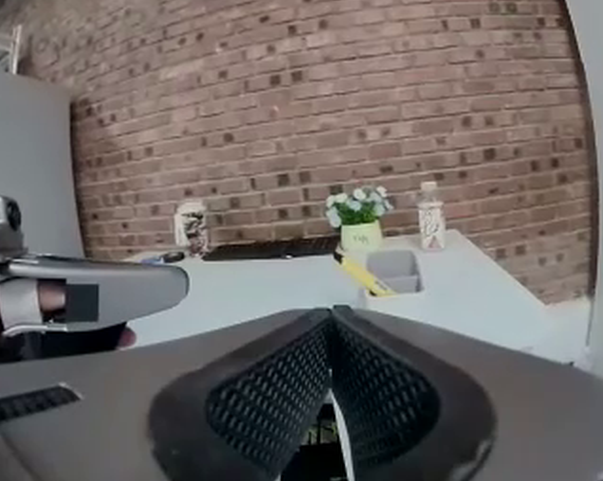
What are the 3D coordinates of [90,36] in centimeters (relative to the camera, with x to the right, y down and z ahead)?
(-102.3, -86.7, 96.9)

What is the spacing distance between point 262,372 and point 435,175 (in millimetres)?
911

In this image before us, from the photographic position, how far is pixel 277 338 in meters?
0.09

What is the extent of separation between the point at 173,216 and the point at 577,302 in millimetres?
1591

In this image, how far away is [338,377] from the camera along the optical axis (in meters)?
0.11

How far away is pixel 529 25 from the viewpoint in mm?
619

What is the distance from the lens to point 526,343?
12.30 inches

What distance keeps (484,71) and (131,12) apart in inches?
56.41

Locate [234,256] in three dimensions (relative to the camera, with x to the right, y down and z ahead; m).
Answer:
(-0.207, 0.053, 0.901)

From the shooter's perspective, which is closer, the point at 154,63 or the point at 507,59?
the point at 507,59

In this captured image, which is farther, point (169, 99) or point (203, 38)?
point (169, 99)

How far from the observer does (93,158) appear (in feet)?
3.62

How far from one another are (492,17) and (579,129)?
511 mm

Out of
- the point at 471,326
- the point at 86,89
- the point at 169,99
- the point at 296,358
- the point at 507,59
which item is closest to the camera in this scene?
the point at 296,358

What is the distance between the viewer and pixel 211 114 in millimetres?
941

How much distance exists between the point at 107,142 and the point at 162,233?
18.30 inches

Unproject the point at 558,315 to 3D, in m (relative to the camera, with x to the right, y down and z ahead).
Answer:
(0.957, 0.344, 0.873)

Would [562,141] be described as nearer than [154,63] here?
Yes

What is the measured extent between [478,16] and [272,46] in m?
0.73

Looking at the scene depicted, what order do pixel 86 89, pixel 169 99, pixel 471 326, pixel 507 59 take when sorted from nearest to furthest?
pixel 471 326, pixel 507 59, pixel 169 99, pixel 86 89

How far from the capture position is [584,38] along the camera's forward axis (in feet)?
1.68

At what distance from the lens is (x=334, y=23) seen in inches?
30.22

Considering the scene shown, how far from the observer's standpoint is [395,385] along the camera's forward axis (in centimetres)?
7.5
